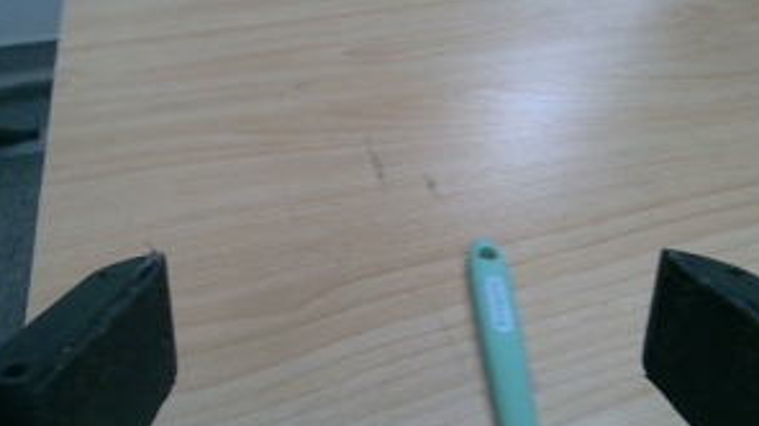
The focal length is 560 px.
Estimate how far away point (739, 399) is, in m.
0.076
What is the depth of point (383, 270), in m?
0.220
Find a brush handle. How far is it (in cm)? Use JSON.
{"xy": [506, 381], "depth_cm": 18.5}
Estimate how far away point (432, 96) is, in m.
0.299
